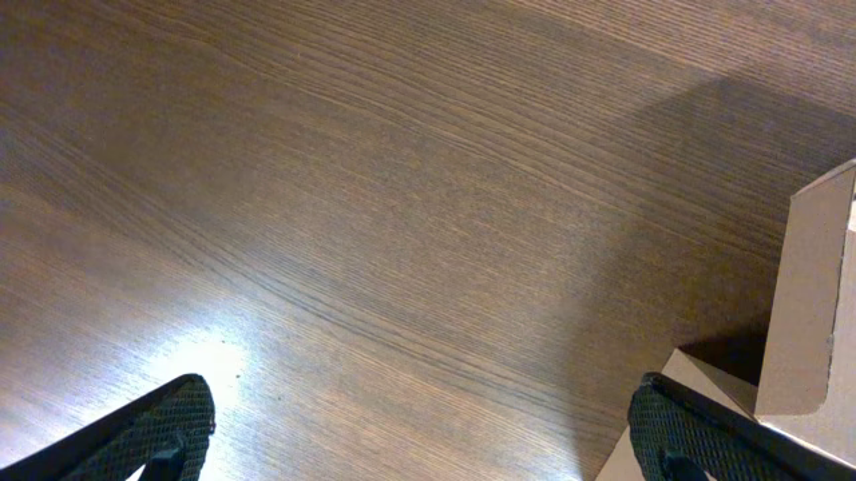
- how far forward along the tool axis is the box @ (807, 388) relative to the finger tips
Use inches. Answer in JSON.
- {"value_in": 2.8}
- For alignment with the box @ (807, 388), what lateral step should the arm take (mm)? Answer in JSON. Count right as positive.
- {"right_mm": 166}
